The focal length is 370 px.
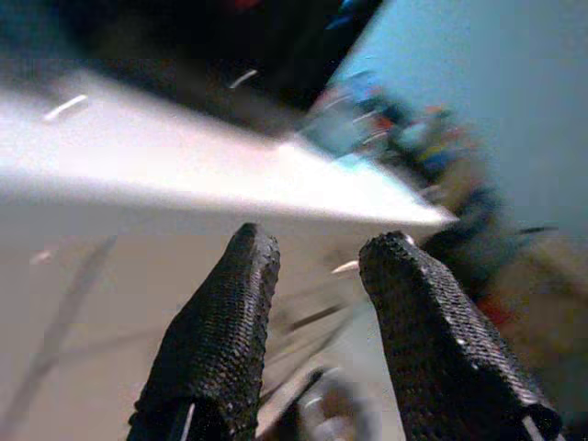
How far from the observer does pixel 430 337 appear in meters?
0.064

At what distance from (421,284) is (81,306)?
0.931ft

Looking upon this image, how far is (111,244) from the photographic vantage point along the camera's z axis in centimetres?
25.1

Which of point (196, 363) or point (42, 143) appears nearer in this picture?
point (196, 363)

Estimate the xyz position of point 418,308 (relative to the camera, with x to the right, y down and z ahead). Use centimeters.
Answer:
(2.3, 1.7, 6.9)

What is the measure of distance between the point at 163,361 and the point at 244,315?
0.015m

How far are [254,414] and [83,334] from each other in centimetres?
30.4

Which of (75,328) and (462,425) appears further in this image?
(75,328)

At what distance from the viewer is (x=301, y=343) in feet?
2.901

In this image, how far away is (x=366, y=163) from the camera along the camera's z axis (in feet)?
2.769

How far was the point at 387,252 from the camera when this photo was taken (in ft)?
0.295

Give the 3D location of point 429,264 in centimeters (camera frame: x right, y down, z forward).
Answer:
(2.8, 1.0, 7.8)

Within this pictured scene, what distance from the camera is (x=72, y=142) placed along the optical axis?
207 mm

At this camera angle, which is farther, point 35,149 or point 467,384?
point 35,149

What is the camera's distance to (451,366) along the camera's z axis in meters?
0.059

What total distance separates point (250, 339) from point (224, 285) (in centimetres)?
1.2

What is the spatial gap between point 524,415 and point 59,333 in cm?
32.4

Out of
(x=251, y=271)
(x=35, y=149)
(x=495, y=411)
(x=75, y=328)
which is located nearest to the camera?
(x=495, y=411)

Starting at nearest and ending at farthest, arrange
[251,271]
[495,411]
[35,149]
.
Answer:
[495,411]
[251,271]
[35,149]

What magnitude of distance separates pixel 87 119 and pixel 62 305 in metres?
0.134

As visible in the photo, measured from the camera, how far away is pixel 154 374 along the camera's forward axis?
60mm

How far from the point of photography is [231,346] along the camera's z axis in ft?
0.199

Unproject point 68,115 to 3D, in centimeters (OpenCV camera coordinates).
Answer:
(-13.6, -6.0, 22.3)
